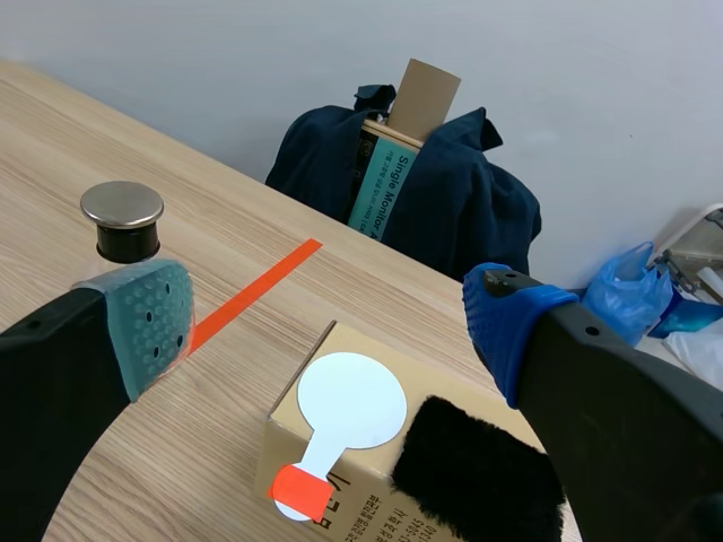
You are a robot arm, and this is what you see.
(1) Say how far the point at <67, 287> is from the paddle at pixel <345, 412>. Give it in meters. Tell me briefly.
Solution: My estimate is 0.321 m.
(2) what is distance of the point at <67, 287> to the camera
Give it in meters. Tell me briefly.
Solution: Roughly 0.418 m.
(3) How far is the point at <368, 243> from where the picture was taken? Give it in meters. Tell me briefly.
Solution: Somewhere near 0.598 m.
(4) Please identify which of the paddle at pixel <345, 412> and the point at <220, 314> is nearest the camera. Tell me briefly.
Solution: The closer one is the paddle at pixel <345, 412>.
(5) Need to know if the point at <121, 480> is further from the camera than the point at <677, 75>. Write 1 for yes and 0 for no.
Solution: 0
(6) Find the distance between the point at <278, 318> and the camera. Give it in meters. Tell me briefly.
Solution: Depth: 0.453 m.
